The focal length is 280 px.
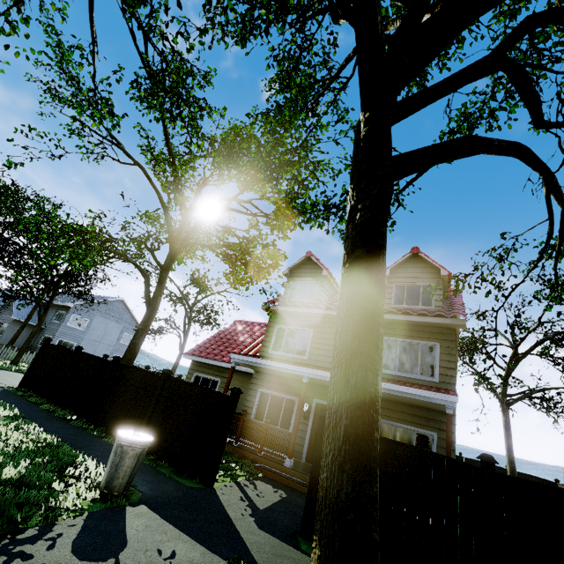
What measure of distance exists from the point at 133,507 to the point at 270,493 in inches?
143

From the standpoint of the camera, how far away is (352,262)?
3340mm

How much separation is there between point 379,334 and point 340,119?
32.5 ft

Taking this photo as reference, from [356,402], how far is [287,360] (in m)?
9.59

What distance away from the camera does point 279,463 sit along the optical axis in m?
9.08

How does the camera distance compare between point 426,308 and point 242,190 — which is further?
point 242,190

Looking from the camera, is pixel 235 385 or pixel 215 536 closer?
pixel 215 536

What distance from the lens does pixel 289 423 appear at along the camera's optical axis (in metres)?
11.4

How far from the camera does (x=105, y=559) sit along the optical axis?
3480 millimetres

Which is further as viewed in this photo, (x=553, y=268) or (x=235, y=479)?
(x=553, y=268)

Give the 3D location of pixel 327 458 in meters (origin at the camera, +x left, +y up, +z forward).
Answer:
(-0.44, -1.70, 2.71)

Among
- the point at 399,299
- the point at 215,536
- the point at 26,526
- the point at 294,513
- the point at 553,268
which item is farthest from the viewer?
the point at 399,299

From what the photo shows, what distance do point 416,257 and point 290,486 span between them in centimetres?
980

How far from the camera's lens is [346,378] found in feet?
9.42

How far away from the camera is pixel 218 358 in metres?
15.0

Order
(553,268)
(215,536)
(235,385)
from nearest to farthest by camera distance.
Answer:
(215,536)
(553,268)
(235,385)

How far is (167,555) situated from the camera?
3.83m

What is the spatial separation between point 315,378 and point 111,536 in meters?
6.92

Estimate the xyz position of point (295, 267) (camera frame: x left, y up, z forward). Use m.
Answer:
(-0.72, 0.77, 14.86)

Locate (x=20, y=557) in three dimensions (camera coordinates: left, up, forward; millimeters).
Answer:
(2975, -3136, 3211)

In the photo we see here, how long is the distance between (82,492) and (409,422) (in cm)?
918

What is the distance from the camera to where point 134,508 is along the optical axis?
482 centimetres

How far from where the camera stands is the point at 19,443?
601 centimetres
